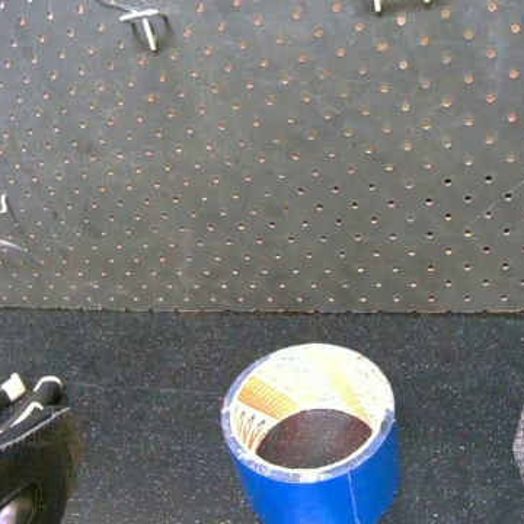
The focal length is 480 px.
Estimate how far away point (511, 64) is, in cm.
27.7
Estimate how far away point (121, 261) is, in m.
0.420
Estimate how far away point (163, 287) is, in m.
0.422
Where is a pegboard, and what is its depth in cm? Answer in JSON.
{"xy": [466, 155], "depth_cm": 30.8}
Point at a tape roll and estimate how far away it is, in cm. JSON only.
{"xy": [307, 408], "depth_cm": 30.4}
